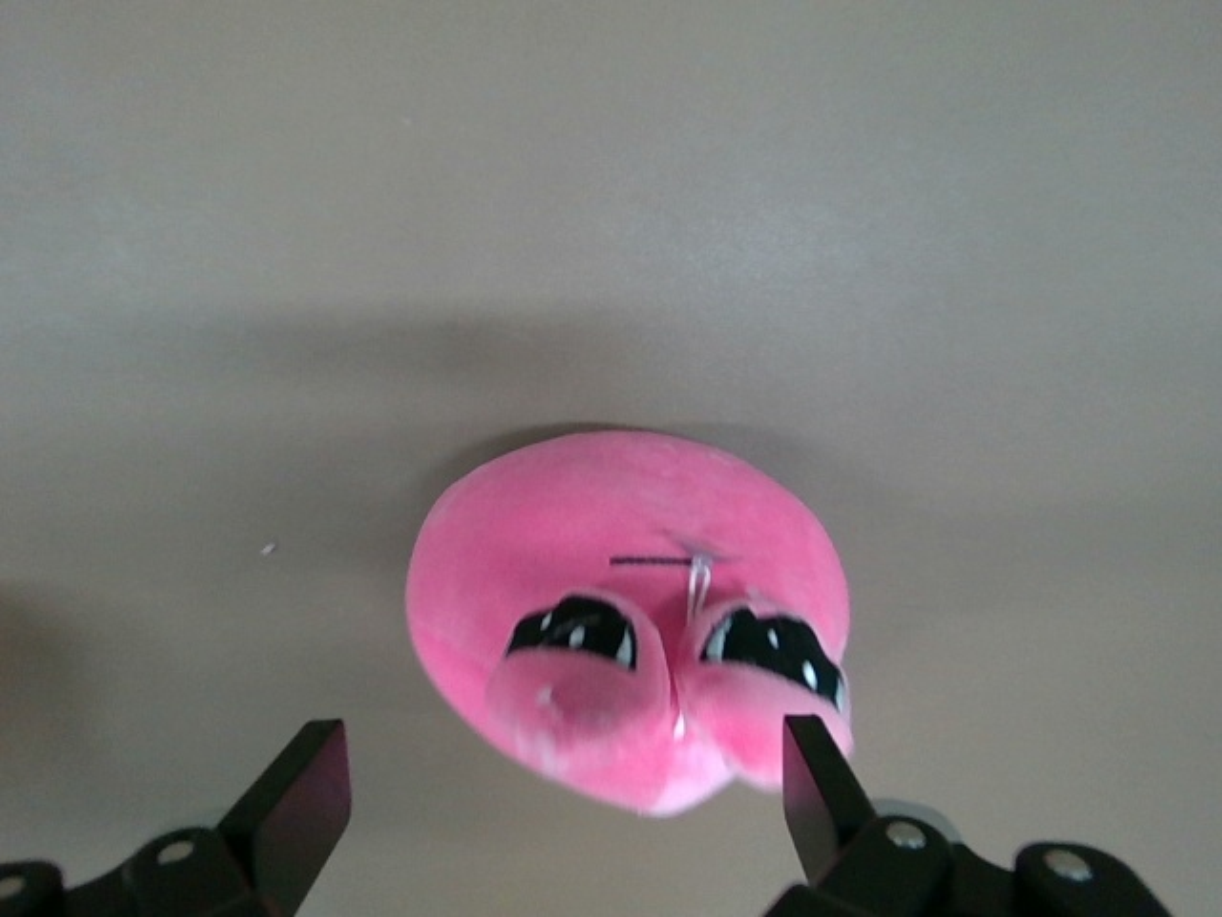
> I'd like the distance from the camera to the toy seen at [631, 602].
24.1 cm
> For a two-finger grasp, how wide is the toy seen at [631, 602]?
18.1 cm
